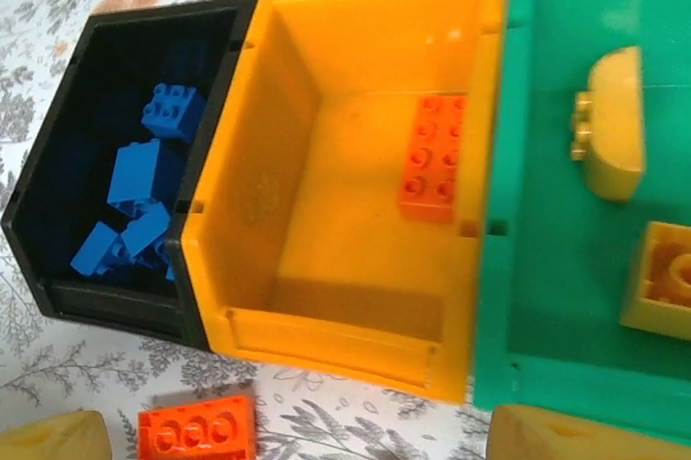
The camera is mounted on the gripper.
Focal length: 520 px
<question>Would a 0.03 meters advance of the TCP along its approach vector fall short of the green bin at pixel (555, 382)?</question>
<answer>Yep.</answer>
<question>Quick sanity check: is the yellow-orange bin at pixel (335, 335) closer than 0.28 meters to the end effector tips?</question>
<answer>Yep.</answer>
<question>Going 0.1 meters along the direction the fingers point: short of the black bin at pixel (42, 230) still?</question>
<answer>Yep.</answer>
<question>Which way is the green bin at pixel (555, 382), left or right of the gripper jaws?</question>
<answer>Right!</answer>
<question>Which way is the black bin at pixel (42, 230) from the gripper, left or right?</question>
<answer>I'm going with left.</answer>
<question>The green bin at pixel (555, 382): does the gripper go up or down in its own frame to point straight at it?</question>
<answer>In the tool frame, the vertical direction toward the green bin at pixel (555, 382) is down.</answer>
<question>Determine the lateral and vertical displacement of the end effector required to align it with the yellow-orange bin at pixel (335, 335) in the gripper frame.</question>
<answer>Move the gripper 0.018 meters to the right and 0.060 meters down.</answer>
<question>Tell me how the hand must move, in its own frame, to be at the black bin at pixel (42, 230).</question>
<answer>The hand-frame displacement from the fingertips to the black bin at pixel (42, 230) is 0.140 meters to the left, 0.049 meters down and 0.196 meters forward.</answer>
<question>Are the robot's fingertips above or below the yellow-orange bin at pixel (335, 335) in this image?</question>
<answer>The robot's fingertips appear below the yellow-orange bin at pixel (335, 335) in the image.</answer>
